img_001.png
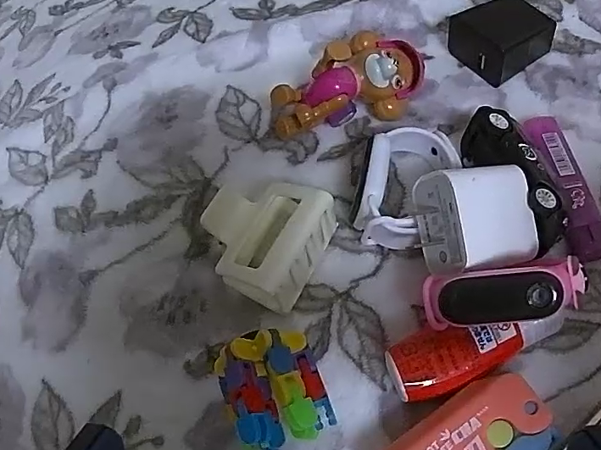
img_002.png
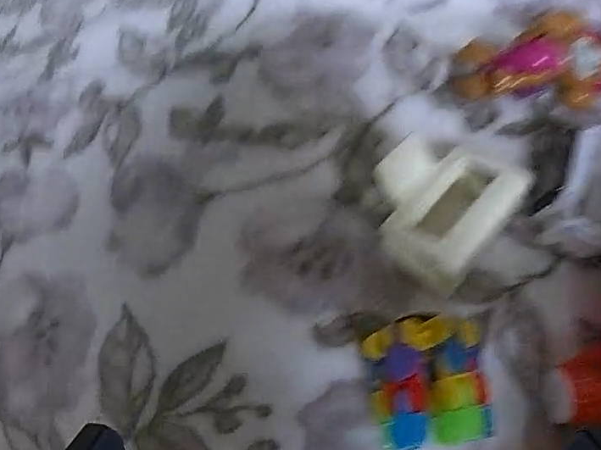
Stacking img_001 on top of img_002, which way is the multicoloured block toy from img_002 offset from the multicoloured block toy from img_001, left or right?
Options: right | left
right
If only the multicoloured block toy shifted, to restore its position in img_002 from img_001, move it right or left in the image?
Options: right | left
right
